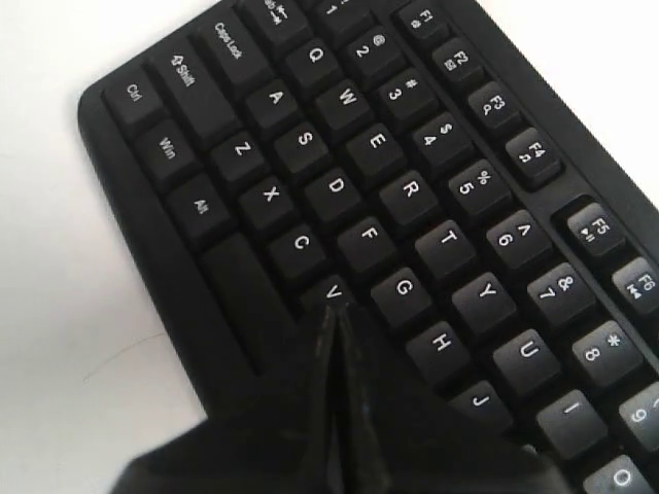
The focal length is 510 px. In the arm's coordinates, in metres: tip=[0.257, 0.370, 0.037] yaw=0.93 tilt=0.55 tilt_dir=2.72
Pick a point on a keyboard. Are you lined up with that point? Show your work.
Keyboard: at (299, 154)
Where the gripper would land: (345, 359)
Offset right in the image ≈ -0.016 m
Offset up in the image ≈ 0.064 m
Image right, in the arm's axes = (cos(yaw), sin(yaw)) = (cos(0.93), sin(0.93)) = (0.598, 0.802)
Image up, in the arm's axes = (-sin(yaw), cos(yaw)) = (-0.802, 0.598)
Move = offset right · image right + offset up · image up = -0.016 · (0.598, 0.802) + 0.064 · (-0.802, 0.598) = (-0.061, 0.025) m
Target = tip + move = (0.257, 0.370) + (-0.061, 0.025) = (0.196, 0.395) m
Distance to move = √((-0.061)² + 0.025²) = 0.066 m
Lined up (within 0.02 m)? 0.066 ≥ 0.02, so no
